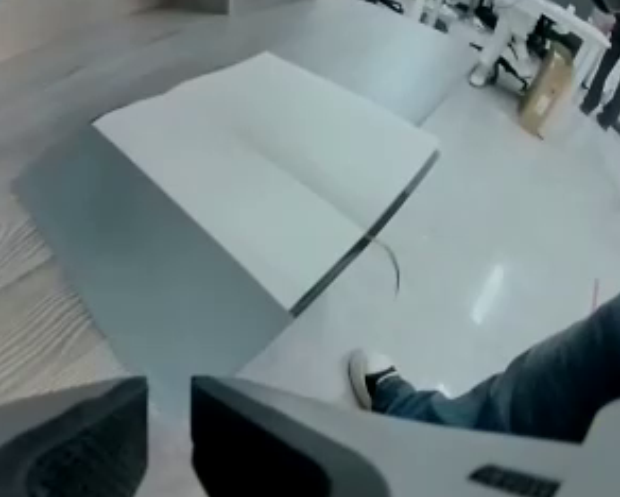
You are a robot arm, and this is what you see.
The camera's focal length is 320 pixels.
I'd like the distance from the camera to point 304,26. Its depth is about 439 mm.
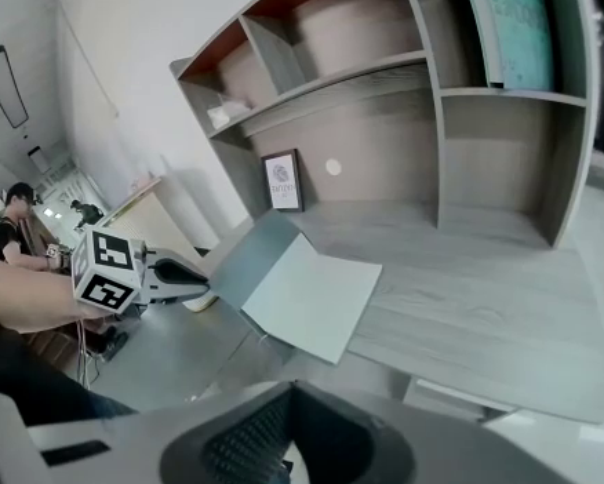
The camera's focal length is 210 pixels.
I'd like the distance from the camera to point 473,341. Its depth is about 222 mm.
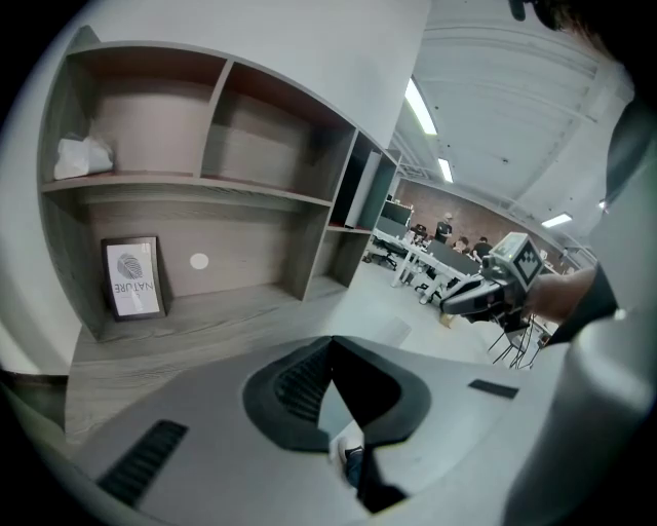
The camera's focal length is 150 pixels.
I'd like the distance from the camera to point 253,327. Its depth is about 372 mm.
